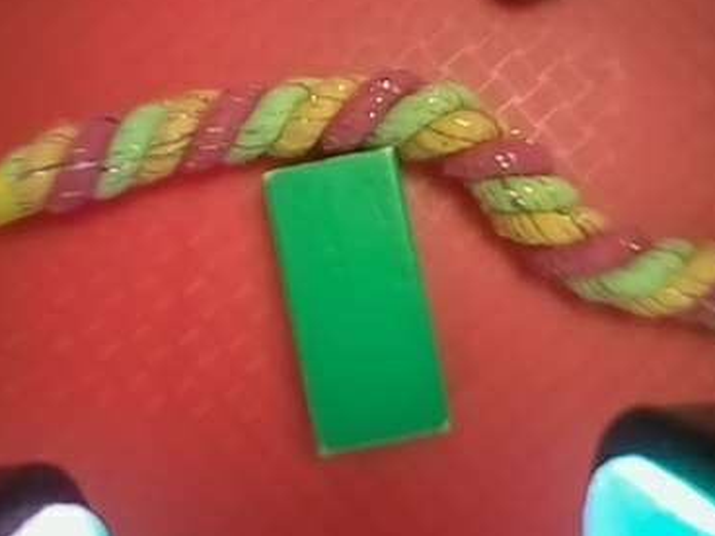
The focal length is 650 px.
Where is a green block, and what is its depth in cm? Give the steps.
Position in the image: (343, 240)
Edges: (328, 161), (385, 442)
Size in pixels = √((385 − 328)² + (442 − 161)²) = 287 px
Actual size ≈ 5.9 cm
Depth = focal length × actual size ÷ size in pixels = 650 × 5.9 ÷ 287 = 13.4 cm
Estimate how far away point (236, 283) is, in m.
0.147
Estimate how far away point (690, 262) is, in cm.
13.2
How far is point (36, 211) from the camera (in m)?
0.138
